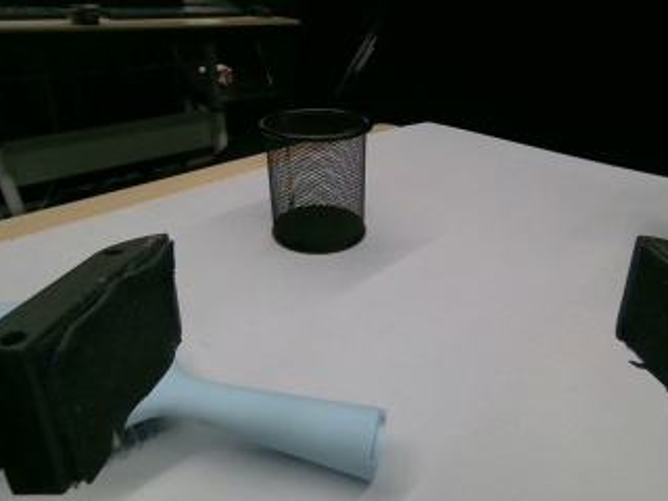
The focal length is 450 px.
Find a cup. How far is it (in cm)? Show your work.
Position in the image: (318, 216)
Edges: (315, 109), (315, 253)
Size in pixels = 253 - 109 = 144 px
Physical size: about 12.6 cm
Distance from the camera = focal length * physical size / size in pixels = 450 * 12.6 / 144 = 39.4 cm
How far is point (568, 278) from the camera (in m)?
0.36
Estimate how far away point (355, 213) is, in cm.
38.2
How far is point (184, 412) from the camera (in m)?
0.21
